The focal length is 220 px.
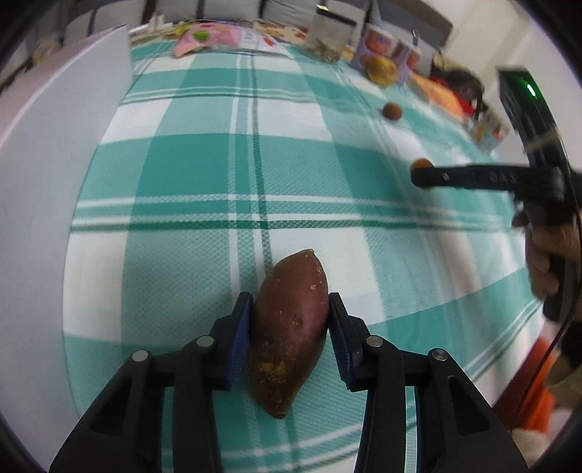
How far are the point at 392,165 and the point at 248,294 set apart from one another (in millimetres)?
216

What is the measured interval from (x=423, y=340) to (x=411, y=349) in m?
0.015

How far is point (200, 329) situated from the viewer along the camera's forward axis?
11.9cm

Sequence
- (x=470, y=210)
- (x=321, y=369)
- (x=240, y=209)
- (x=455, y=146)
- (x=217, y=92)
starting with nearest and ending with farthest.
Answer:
(x=321, y=369), (x=240, y=209), (x=217, y=92), (x=470, y=210), (x=455, y=146)

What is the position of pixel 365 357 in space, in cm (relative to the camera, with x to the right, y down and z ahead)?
(2.8, 4.2, 7.1)

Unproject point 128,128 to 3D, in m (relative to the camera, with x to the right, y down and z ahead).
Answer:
(-0.167, -0.117, 0.168)

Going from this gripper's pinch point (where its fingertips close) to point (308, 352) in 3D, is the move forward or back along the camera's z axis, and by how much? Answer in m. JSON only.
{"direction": "back", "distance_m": 0.039}

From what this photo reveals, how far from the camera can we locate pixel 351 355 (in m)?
0.071

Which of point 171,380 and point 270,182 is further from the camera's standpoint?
point 270,182

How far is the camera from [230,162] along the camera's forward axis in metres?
0.175

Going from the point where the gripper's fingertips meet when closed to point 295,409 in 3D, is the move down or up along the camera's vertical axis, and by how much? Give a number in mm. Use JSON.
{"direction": "down", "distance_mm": 68}

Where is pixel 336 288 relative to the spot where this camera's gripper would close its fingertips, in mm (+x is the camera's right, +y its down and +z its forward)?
(33, -2, 19)

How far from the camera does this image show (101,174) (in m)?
0.141

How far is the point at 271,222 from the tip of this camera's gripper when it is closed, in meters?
0.058

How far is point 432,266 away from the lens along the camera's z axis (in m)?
0.180

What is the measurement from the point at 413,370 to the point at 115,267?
0.174 metres

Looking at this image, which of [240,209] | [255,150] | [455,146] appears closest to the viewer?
[240,209]

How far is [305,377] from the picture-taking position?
0.094m

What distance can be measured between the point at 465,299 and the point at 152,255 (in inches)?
11.20

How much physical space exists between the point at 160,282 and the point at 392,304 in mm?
165

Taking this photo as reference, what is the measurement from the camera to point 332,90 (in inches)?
11.04

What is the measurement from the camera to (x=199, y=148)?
17.4 cm

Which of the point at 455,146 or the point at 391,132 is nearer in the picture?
the point at 391,132

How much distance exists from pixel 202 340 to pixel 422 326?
16.5cm

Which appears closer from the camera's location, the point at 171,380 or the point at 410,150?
the point at 171,380

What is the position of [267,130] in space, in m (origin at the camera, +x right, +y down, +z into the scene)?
(-0.021, -0.109, 0.202)

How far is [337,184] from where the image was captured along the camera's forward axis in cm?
19.2
